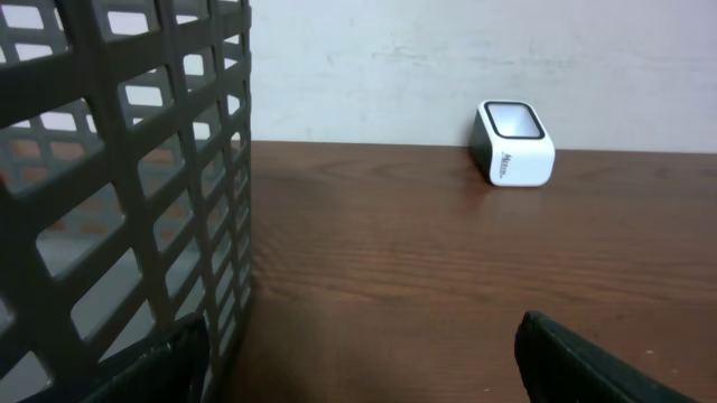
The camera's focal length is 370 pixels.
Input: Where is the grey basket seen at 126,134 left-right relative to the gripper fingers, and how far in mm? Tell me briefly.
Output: About 65 mm left.
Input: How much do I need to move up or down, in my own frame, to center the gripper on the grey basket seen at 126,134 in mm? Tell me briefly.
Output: Looks like 45 mm up.
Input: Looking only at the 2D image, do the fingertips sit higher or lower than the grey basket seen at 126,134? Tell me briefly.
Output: In the 2D image, the fingertips appear lower than the grey basket seen at 126,134.
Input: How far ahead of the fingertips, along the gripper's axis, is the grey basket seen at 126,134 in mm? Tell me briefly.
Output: Estimated 28 mm.
